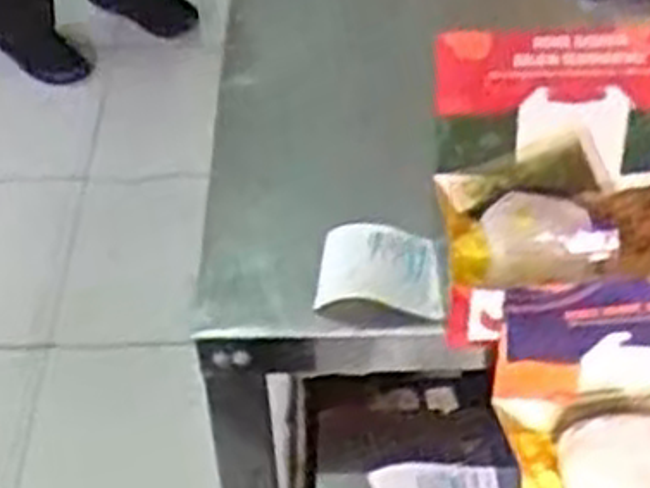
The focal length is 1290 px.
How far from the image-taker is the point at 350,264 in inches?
33.20

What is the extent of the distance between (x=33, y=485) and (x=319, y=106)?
1053mm

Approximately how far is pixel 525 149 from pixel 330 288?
0.154 meters

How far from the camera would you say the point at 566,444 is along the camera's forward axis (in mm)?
808

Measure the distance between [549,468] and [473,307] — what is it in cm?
12.3

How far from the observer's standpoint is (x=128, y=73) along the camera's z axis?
2301 mm

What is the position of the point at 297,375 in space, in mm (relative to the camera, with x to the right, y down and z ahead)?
(-17, 85, 837)

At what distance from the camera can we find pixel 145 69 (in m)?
2.302

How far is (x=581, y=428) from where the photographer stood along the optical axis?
0.809 meters

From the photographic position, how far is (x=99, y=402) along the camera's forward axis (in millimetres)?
1968

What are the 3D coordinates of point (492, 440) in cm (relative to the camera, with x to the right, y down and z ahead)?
(11.1, 13.1, 84.9)

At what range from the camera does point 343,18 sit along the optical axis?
3.786 feet

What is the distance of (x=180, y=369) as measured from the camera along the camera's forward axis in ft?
6.253

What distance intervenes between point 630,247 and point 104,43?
1.679 meters

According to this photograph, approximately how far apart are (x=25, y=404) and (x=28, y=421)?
0.030m

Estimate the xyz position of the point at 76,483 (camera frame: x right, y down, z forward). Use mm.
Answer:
(-380, 370, 2016)

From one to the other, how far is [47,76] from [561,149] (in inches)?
65.00

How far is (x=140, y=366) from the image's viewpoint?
192.5 cm
